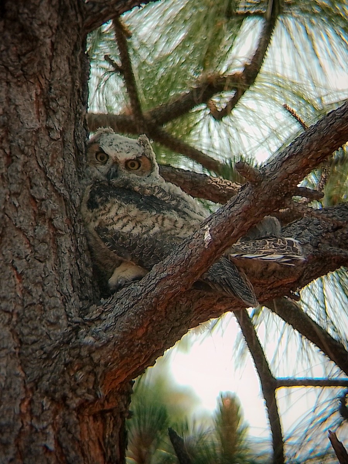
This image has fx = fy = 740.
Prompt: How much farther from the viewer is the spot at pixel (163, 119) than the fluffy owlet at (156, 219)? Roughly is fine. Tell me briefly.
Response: Around 0.27 m, I think.

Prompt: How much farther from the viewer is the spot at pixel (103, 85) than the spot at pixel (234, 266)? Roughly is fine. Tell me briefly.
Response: Around 0.41 m, I think.

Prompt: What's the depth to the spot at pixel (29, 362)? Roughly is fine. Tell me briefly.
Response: Its depth is about 1.01 m.

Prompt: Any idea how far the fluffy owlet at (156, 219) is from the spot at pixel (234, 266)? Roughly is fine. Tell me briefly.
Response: Best guess: 0.16 m.

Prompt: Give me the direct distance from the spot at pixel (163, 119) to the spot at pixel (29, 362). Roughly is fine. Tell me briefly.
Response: Looks like 0.62 m.

